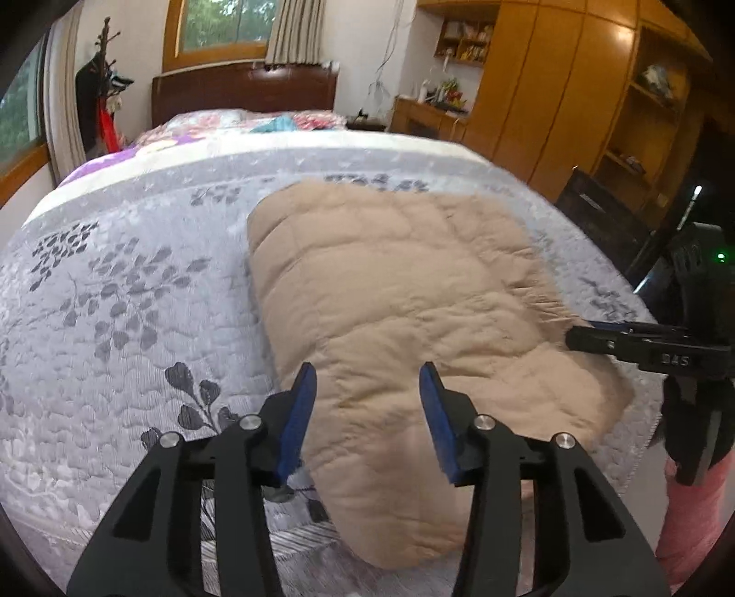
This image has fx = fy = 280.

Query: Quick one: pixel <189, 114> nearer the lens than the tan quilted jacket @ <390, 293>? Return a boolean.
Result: False
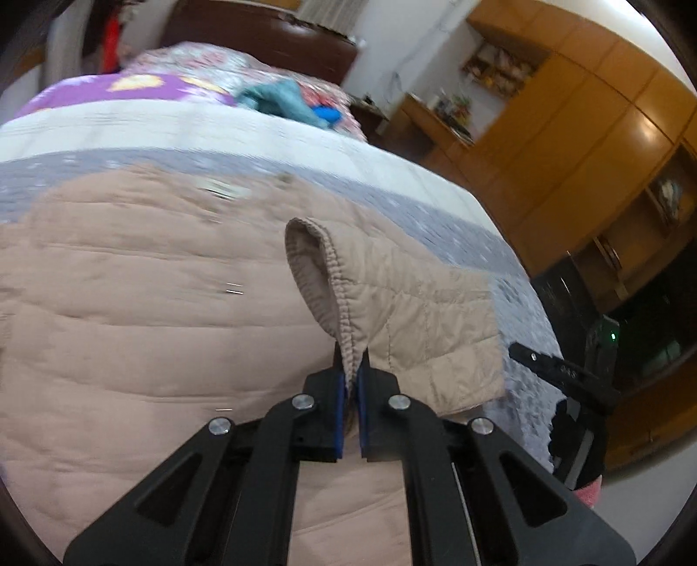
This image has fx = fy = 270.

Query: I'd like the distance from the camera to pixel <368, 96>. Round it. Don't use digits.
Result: Two hundred eighteen centimetres
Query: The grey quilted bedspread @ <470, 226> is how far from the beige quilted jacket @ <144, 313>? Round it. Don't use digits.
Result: Sixty-three centimetres
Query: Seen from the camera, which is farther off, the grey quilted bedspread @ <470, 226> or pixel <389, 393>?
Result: The grey quilted bedspread @ <470, 226>
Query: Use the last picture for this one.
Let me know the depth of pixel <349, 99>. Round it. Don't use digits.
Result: Two hundred centimetres
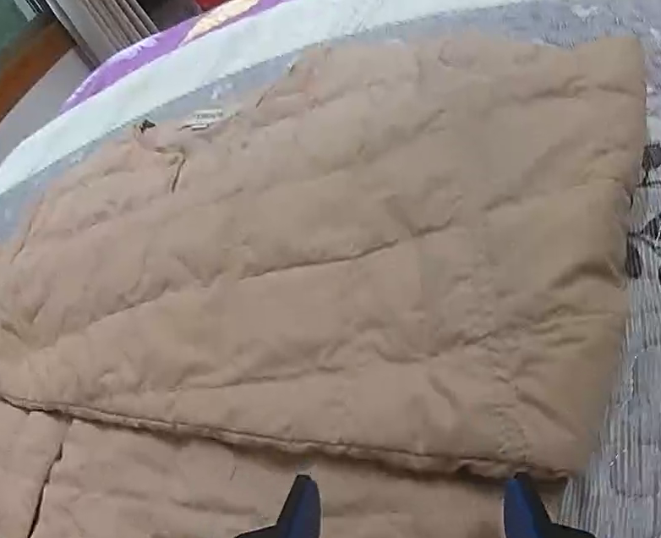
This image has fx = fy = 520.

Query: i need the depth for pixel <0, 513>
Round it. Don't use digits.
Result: Twenty centimetres
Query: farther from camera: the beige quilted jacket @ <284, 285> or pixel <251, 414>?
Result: The beige quilted jacket @ <284, 285>
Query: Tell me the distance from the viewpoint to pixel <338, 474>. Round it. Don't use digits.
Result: Fifteen centimetres
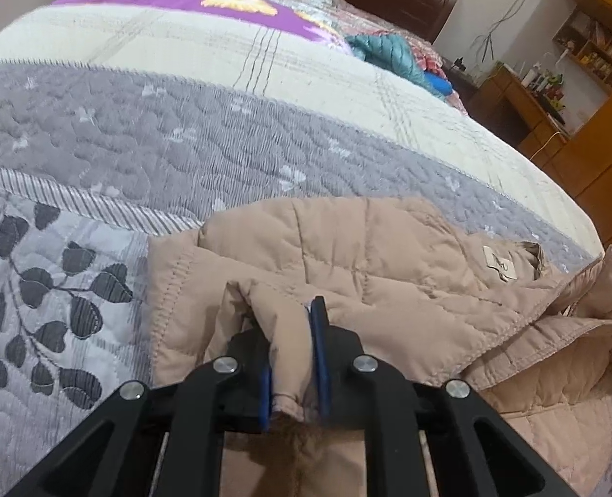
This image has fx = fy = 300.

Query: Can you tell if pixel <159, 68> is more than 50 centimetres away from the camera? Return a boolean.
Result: False
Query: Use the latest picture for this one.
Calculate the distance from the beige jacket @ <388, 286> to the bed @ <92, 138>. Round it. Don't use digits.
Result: Twenty-two centimetres
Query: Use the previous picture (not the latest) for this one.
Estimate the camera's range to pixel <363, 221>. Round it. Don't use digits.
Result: Twenty-one centimetres
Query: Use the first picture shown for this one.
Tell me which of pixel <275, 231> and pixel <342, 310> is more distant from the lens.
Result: Pixel <275, 231>
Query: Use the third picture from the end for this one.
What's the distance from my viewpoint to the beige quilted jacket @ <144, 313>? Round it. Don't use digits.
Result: Fourteen centimetres
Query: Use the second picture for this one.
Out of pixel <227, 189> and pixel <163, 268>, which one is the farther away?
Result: Pixel <227, 189>
